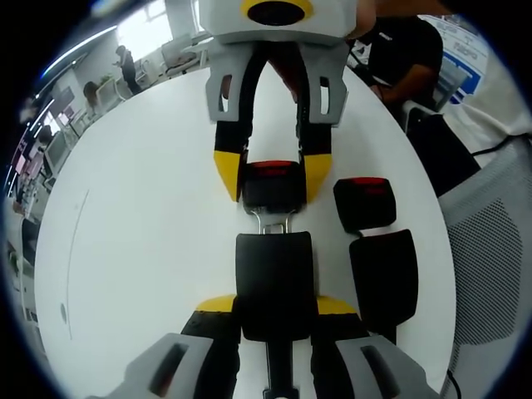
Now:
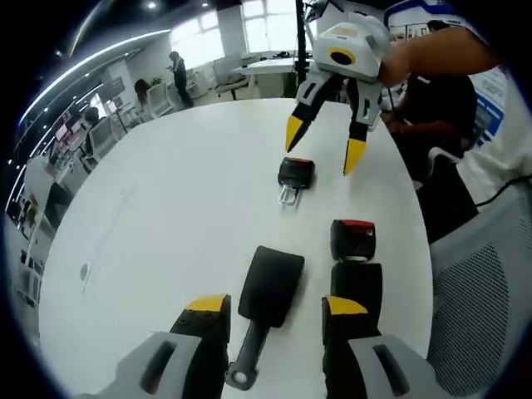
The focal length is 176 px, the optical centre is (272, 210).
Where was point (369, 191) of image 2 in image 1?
[363, 142]
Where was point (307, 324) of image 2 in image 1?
hidden
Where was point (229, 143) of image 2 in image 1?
[181, 115]
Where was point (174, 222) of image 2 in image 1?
[131, 228]
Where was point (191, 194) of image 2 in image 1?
[145, 187]
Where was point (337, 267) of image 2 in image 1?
[361, 244]
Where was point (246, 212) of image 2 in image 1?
[217, 192]
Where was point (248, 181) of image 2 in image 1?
[212, 152]
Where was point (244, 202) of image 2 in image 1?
[212, 179]
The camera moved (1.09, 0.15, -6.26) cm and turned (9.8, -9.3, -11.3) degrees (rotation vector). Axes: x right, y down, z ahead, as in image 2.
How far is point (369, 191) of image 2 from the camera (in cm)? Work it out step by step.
Match in image 1: (363, 142)
Lens distortion: too large to triangulate
Estimated depth ≈ 25.1 cm
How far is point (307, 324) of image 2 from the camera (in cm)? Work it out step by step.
Match in image 1: hidden, so can't triangulate
Estimated depth ≈ 15.0 cm
